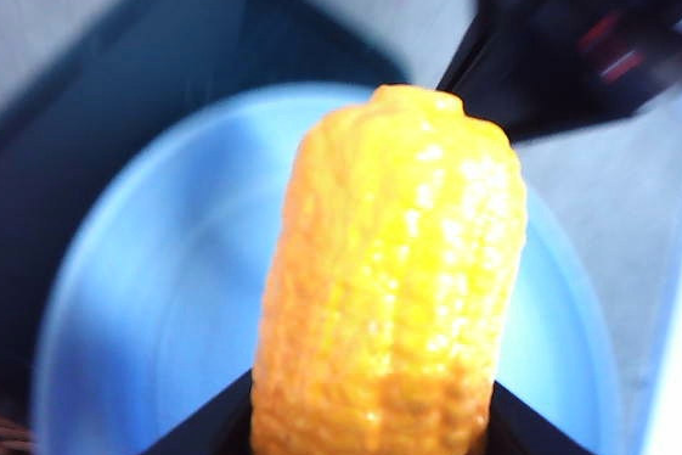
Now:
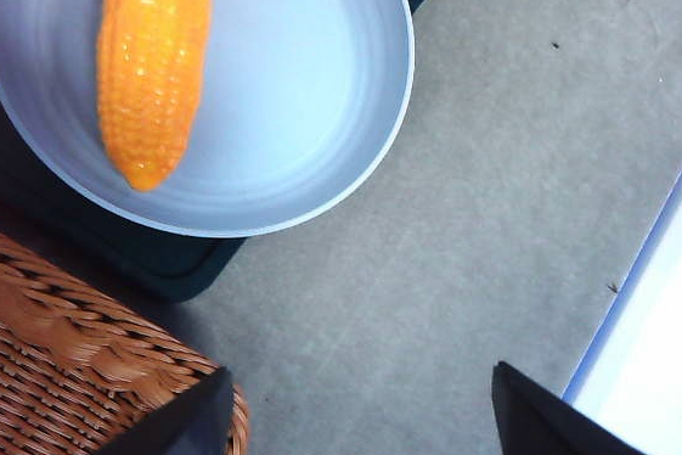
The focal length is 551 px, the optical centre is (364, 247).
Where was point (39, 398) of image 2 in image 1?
out of view
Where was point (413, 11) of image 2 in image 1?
hidden
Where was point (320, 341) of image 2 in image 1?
out of view
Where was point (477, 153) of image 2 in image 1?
hidden
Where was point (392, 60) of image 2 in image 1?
hidden
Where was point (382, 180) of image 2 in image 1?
hidden
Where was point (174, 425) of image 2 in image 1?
on the gripper
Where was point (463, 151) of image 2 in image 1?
hidden
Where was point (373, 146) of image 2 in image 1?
hidden
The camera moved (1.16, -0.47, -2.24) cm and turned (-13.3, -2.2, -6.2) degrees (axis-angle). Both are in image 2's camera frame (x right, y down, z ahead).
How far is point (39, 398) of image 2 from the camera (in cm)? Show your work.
Match in image 1: out of view, so can't triangulate
Depth ≈ 26.2 cm
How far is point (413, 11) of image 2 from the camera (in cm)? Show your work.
Match in image 1: hidden, so can't triangulate
Depth ≈ 32.8 cm
